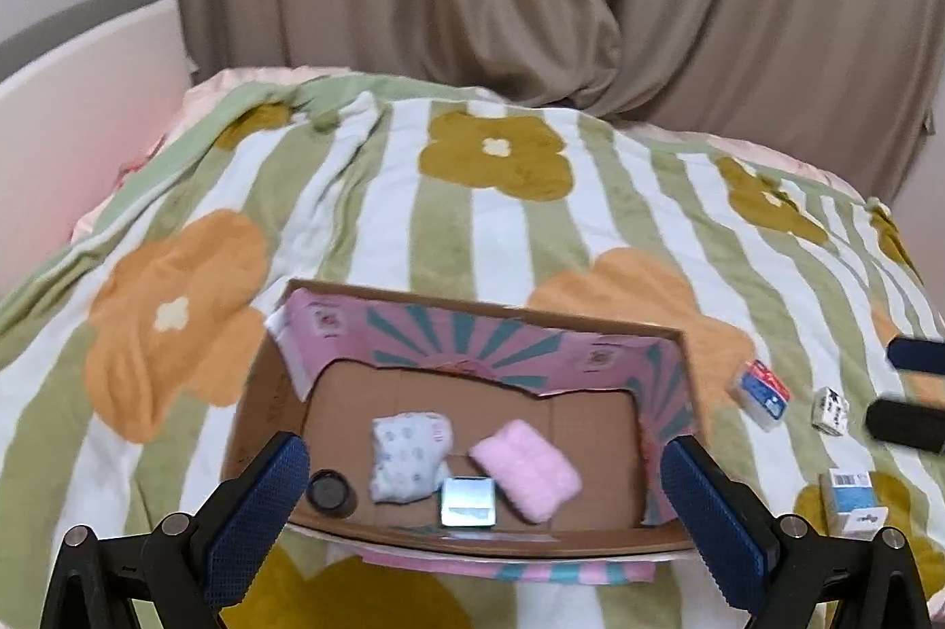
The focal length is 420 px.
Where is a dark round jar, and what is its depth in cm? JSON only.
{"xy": [330, 490], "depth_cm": 29.6}
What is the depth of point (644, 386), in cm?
37.2
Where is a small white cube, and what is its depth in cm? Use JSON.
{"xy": [830, 409], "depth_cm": 38.1}
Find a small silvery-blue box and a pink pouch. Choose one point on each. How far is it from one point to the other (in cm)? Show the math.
Small silvery-blue box: pixel (468, 502), depth ≈ 29.8 cm
Pink pouch: pixel (525, 470), depth ≈ 31.6 cm
Difference in the image plane ≈ 4.9 cm
Depth difference = 31.6 - 29.8 = 1.8 cm
Straight-line distance = √(difference in the image plane² + depth difference²) = √(4.9² + 1.8²) = 5.2 cm
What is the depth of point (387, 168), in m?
0.59
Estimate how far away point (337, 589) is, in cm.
27.0
